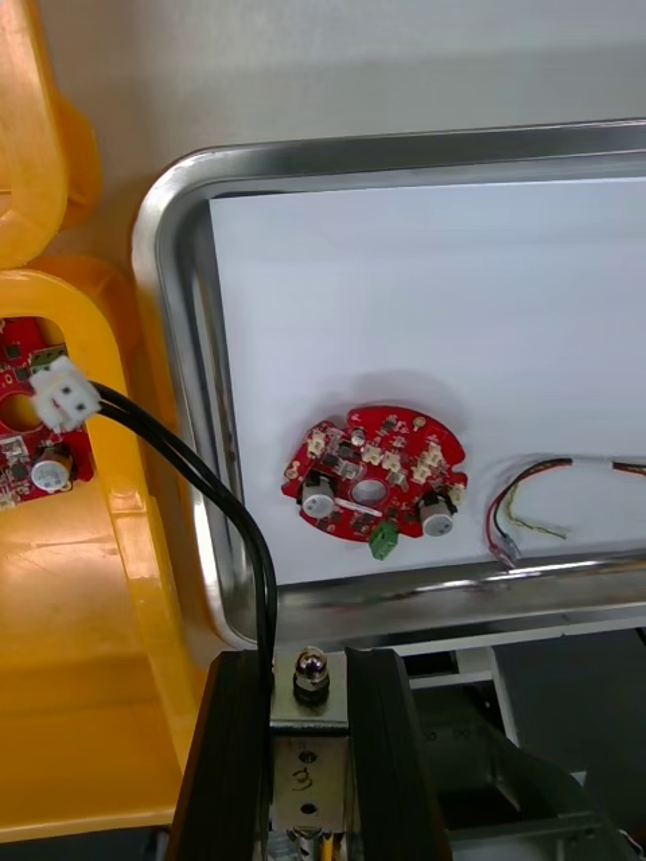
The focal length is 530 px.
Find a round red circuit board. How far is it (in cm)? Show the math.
Location: (370, 471)
Edges: (284, 474), (463, 474)
Size in pixels = 463 - 284 = 179 px
Actual size: about 9.2 cm
Distance = focal length * actual size / size in pixels = 530 * 9.2 / 179 = 27.2 cm
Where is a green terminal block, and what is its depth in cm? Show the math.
Location: (384, 540)
Edges: (372, 551), (396, 527)
Size in pixels = sqrt((396 - 372)^2 + (551 - 527)^2) = 34 px
Actual size: about 1.8 cm
Distance = focal length * actual size / size in pixels = 530 * 1.8 / 34 = 28.1 cm
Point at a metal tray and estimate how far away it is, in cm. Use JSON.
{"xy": [174, 249], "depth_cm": 20.6}
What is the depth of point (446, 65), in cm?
20.4
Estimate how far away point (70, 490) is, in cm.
25.9
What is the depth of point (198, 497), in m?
0.250
